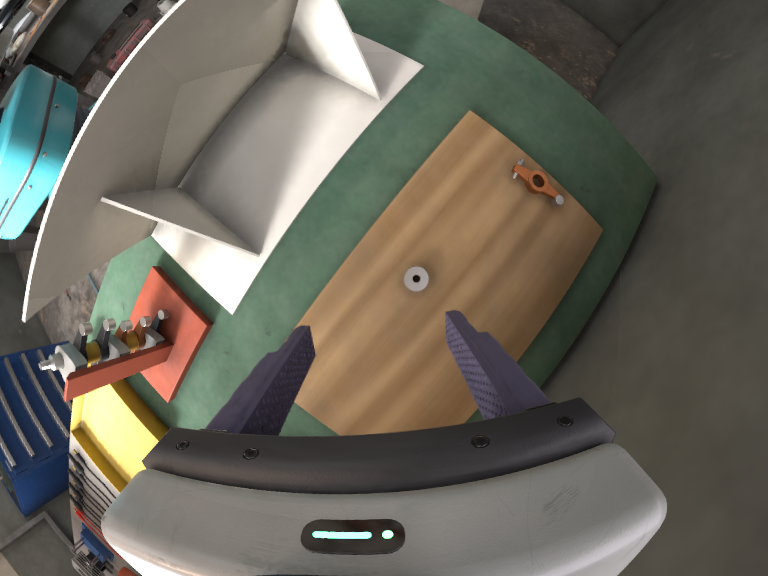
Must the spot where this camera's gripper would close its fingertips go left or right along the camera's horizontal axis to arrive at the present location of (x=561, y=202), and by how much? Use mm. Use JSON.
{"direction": "right", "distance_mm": 222}

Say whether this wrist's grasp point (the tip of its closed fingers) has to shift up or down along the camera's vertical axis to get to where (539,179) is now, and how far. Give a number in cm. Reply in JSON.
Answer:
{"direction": "up", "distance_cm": 16.7}

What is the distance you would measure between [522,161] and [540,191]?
0.043 metres

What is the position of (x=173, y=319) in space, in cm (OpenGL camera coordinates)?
(-28.8, -4.3, -34.1)

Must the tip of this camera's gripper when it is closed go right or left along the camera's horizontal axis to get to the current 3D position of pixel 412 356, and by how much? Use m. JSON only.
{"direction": "right", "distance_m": 0.037}

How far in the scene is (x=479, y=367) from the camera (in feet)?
0.407

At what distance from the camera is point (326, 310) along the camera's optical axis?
34.3cm

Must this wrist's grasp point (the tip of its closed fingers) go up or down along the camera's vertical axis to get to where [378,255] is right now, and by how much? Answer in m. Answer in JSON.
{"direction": "up", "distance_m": 0.069}

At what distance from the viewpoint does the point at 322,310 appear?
343 mm

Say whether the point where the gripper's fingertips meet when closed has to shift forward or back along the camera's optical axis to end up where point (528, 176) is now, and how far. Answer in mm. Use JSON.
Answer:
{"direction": "forward", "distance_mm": 111}

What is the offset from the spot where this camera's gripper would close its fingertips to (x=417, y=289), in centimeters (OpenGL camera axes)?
(4.0, 3.1, -11.7)

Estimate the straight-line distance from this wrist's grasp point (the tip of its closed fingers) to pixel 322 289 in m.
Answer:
0.163

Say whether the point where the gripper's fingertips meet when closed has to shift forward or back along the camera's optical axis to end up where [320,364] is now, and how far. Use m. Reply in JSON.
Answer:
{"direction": "forward", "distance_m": 0.140}

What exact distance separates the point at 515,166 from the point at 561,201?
0.072m

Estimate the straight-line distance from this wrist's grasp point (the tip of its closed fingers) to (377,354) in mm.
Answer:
145

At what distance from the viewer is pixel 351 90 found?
1.099ft

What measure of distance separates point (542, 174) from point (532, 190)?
0.025 m

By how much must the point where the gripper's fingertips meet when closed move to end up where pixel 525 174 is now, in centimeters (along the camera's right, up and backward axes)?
(17.3, 16.8, -11.1)

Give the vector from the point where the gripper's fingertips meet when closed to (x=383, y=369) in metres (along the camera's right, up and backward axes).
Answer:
(0.003, -0.063, -0.138)

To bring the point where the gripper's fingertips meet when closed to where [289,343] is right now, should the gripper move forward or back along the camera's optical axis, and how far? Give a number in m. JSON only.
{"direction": "back", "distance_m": 0.035}
